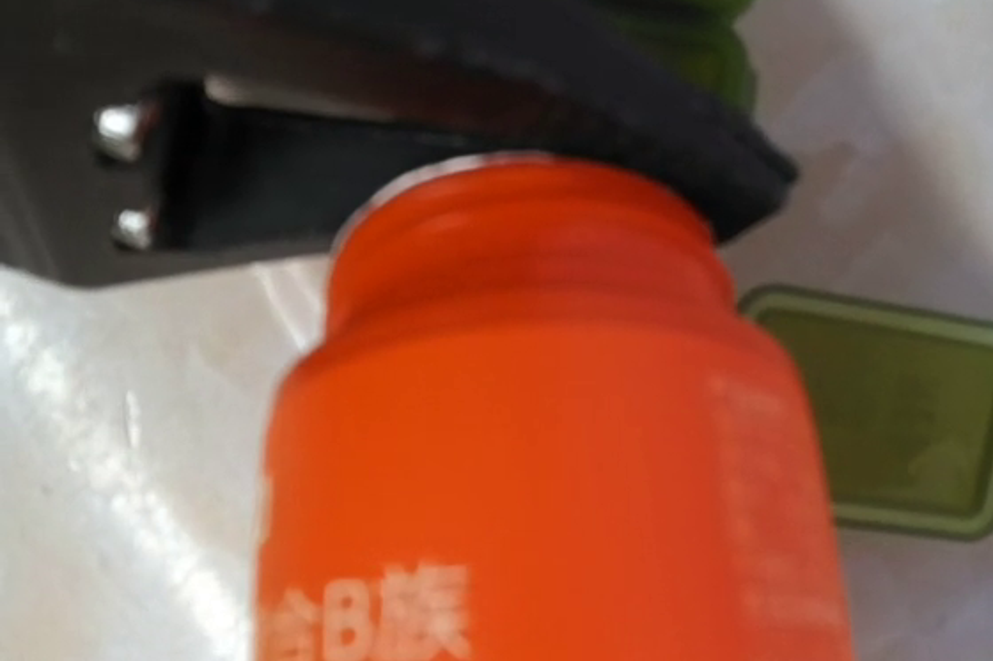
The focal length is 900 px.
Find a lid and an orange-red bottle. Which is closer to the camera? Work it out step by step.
Lid: at (919, 394), depth ≈ 11.1 cm
Orange-red bottle: at (550, 521), depth ≈ 5.6 cm
Depths: 5.6 < 11.1
Closer to the camera: orange-red bottle
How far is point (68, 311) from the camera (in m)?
0.135
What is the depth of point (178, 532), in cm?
13.4
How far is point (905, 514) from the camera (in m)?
0.112
